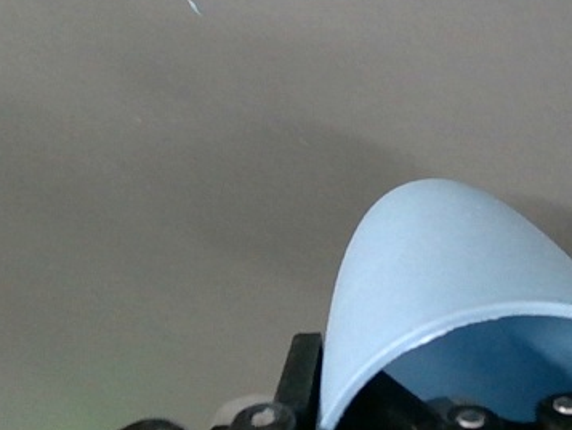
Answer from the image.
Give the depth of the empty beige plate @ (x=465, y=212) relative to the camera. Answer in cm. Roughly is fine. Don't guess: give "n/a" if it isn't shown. n/a
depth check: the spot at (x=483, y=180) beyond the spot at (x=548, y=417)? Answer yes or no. Yes
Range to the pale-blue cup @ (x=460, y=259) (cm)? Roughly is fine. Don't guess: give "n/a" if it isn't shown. Approximately 15 centimeters.
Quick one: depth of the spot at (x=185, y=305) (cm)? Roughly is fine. Close to 40 centimeters.
